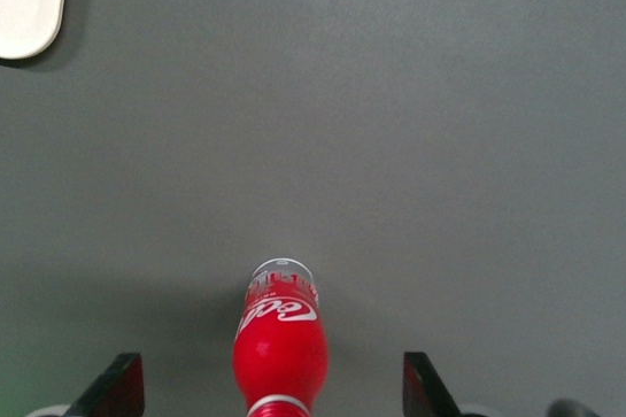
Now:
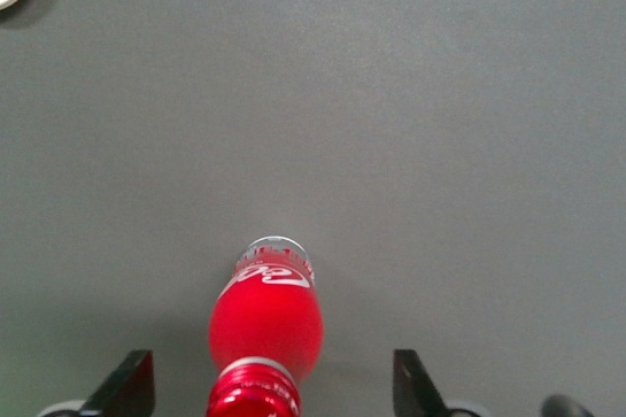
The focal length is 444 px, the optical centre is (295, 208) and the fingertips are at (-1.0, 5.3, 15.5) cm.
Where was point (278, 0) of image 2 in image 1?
[285, 47]
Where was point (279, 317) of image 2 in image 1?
[294, 353]
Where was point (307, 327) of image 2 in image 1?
[317, 360]
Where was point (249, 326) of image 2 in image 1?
[269, 364]
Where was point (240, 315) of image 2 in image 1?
[261, 353]
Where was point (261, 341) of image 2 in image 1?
[280, 379]
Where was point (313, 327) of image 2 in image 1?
[321, 358]
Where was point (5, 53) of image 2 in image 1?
[34, 93]
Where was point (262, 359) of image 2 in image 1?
[283, 397]
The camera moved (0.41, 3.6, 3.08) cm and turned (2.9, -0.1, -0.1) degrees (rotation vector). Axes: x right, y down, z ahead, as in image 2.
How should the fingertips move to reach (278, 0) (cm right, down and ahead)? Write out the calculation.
Same point in image 1: (285, 47)
Lens distortion: small
Corrected for the turn = (285, 47) rotated by (-2.9, 0.1, 0.1) degrees = (286, 72)
Shift in y = 72 - 0 = 72 px
Pixels from centre = 72 - 208 = -136 px
Depth = (focal length * move down - pixels from centre * move ahead) / shift = (444 * 3.6 - (-136) * 3.08) / 72 = (1598.4 - (-418.88)) / 72 = 2017.28 / 72 = 28.0 cm
Right of the camera = (x - centre x) * depth / focal length = (278 - 295) * 28.0 / 444 = -1.1 cm
Down from the camera = (y - centre y) * depth / focal length = (0 - 208) * 28.0 / 444 = -13.1 cm
Offset = (right, down, depth) - fingertips = (-1.1, -13.1, 28.0) - (-1.0, 5.3, 15.5) = (-0.1, -18.4, 12.5) cm
Would the fingertips close on that exact spot? no
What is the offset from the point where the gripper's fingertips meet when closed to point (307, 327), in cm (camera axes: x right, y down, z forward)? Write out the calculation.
Same point in image 1: (317, 360)
Lens distortion: small
Corrected for the turn = (317, 360) rotated by (-2.9, 0.1, 0.1) degrees = (318, 386)
Shift in y = 386 - 327 = 59 px
Pixels from centre = 386 - 208 = 178 px
Depth = (focal length * move down - pixels from centre * move ahead) / shift = (444 * 3.6 - 178 * 3.08) / 59 = (1598.4 - 548.24) / 59 = 1050.16 / 59 = 17.8 cm
Right of the camera = (x - centre x) * depth / focal length = (307 - 295) * 17.8 / 444 = 0.5 cm
Down from the camera = (y - centre y) * depth / focal length = (327 - 208) * 17.8 / 444 = 4.8 cm
Offset = (right, down, depth) - fingertips = (0.5, 4.8, 17.8) - (-1.0, 5.3, 15.5) = (1.5, -0.5, 2.3) cm
Would the fingertips close on that exact spot? no
